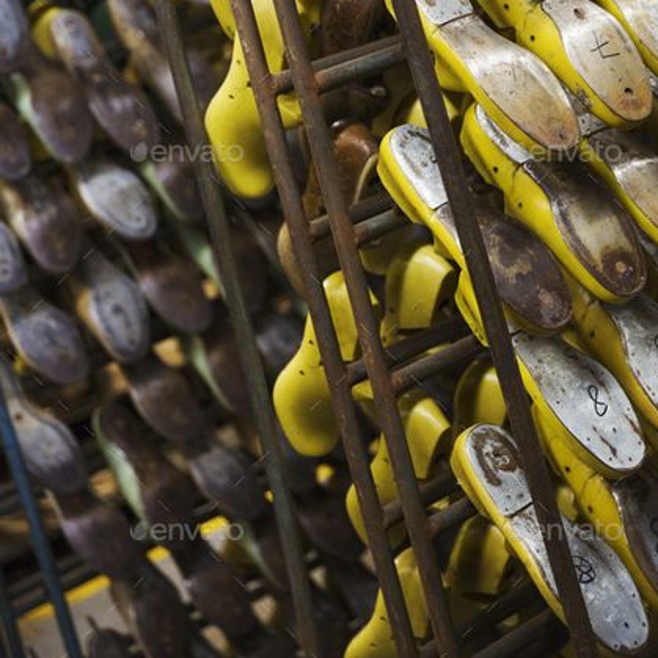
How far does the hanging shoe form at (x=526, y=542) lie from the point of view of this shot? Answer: 184 cm
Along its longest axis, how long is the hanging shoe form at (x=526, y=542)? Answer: 26 cm
